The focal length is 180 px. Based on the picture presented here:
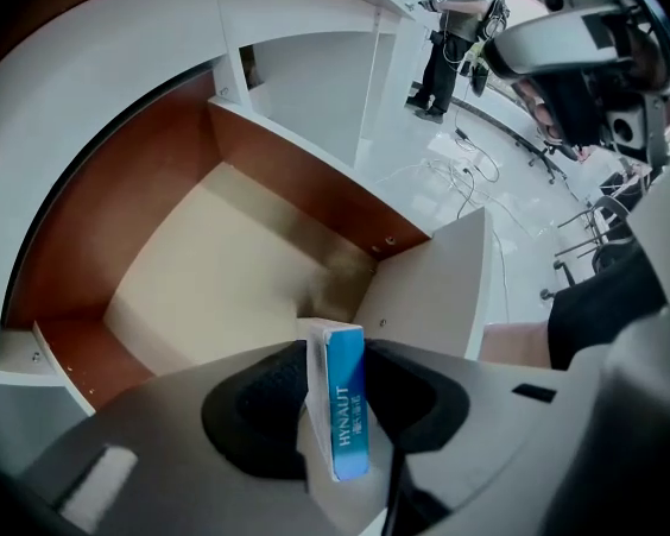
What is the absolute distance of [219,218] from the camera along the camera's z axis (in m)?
0.20

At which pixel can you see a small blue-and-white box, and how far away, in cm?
[348, 421], 8.2 cm

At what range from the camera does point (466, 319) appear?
0.293 ft

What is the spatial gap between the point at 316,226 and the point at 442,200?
97.6 cm

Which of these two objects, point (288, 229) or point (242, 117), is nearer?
point (242, 117)

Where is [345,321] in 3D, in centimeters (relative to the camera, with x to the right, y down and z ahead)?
(1.2, 6.6, 21.9)

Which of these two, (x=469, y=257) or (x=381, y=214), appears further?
(x=381, y=214)

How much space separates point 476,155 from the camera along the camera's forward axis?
1.12m

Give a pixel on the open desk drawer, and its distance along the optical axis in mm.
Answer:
[305,178], 172 mm

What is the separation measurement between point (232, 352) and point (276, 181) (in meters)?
0.21

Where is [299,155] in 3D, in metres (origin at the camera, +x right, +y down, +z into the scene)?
(-0.033, -0.105, 0.147)

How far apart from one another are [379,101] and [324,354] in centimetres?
104.0

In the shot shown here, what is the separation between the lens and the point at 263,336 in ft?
0.62

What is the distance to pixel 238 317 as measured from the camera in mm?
184

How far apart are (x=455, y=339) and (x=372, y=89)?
1013 mm

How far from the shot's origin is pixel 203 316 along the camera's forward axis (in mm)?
172

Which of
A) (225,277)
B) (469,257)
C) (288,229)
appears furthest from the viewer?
(288,229)

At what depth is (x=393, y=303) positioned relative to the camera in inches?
6.48

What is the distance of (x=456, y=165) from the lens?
1017mm
